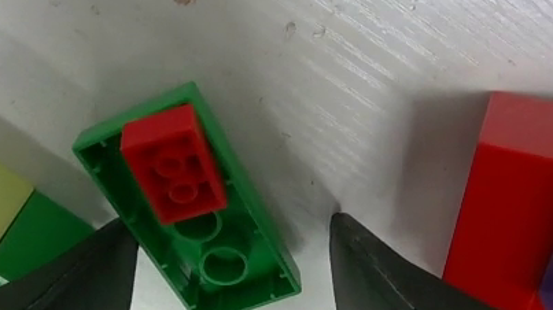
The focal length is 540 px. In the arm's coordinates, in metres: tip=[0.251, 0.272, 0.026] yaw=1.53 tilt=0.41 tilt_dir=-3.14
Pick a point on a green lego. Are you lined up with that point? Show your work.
Green lego: pixel (225, 262)
Where the gripper would land: (232, 227)
Error right in the image ≈ -0.002 m
Error up in the image ≈ -0.009 m
Image right, in the arm's axes = (cos(yaw), sin(yaw)) = (cos(1.53), sin(1.53)) = (0.041, 0.999)
Image up, in the arm's axes = (-sin(yaw), cos(yaw)) = (-0.999, 0.041)
Move = error right × image right + error up × image up = -0.002 × (0.041, 0.999) + (-0.009) × (-0.999, 0.041) = (0.009, -0.002) m
Goal = tip + move = (0.251, 0.272) + (0.009, -0.002) = (0.260, 0.270) m
Distance to move = √(0.009² + (-0.002)²) = 0.009 m
Lined up (within 0.02 m)? 0.009 < 0.02, so yes
